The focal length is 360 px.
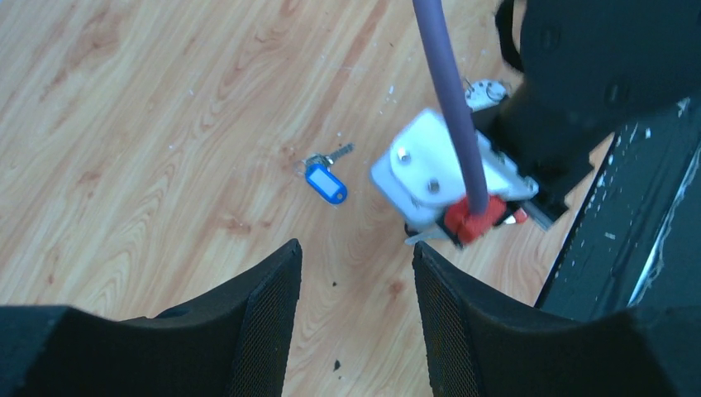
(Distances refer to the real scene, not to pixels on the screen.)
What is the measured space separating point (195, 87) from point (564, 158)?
0.366 meters

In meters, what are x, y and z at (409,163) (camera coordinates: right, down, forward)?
(0.024, -0.018, 0.165)

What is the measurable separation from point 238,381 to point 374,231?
0.274 m

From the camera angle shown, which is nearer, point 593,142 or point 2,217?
point 593,142

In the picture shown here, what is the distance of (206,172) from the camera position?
373mm

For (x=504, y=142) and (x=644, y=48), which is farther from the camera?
(x=504, y=142)

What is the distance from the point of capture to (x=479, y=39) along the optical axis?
1.191 ft

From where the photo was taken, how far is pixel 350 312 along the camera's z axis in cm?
33.4

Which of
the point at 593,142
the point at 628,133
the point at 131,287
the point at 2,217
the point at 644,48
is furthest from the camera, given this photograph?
the point at 2,217

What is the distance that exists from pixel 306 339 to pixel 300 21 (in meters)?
0.332

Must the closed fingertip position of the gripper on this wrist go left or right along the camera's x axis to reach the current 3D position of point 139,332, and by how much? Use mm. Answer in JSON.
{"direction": "left", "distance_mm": 26}

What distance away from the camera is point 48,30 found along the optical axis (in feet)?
1.394

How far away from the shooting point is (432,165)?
0.162 meters

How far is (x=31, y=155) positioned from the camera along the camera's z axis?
0.399 m

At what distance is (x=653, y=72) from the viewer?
0.331 ft

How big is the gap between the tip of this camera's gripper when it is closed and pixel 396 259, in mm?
195

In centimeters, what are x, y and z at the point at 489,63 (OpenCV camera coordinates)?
(13.4, -14.0, 35.8)

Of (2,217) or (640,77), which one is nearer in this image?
(640,77)

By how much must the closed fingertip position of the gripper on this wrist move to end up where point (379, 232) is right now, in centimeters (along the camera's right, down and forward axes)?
(2.2, 1.1, 19.4)

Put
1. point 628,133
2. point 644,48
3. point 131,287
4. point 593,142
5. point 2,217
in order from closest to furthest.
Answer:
point 644,48
point 593,142
point 628,133
point 131,287
point 2,217

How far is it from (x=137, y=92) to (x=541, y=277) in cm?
46.2

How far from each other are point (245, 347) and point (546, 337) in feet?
0.194

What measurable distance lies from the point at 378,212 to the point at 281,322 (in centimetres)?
24.2

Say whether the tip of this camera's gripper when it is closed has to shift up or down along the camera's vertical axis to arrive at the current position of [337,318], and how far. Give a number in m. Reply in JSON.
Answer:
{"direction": "down", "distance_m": 0.090}

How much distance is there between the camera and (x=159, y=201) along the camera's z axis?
0.373m

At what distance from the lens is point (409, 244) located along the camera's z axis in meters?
0.337

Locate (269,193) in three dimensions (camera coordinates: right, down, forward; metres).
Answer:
(-0.088, -0.009, 0.361)
